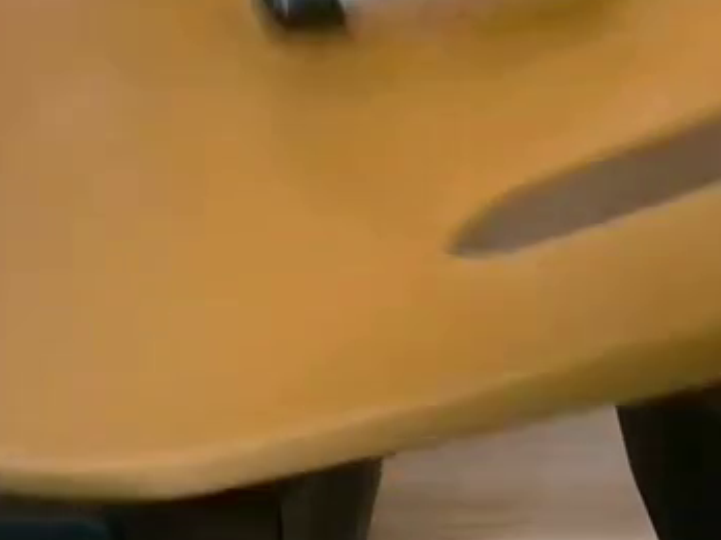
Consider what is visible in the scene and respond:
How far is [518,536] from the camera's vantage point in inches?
4.93

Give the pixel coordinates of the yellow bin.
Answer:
(189, 249)

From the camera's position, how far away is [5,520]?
0.122 feet

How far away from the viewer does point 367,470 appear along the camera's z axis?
0.09 metres

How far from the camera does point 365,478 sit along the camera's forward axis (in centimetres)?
9.3

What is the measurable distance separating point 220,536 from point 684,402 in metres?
0.06

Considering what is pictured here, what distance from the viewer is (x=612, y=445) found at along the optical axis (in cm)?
11.2

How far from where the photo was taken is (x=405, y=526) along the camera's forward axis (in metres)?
0.13

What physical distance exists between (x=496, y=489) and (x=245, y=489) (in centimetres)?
7.4

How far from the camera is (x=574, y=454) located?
0.12 m

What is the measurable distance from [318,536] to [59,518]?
0.130ft

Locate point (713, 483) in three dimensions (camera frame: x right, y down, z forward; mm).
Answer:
(40, 24, 72)

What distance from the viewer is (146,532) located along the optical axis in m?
0.04

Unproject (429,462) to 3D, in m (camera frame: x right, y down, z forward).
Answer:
(0.013, 0.036, 0.126)
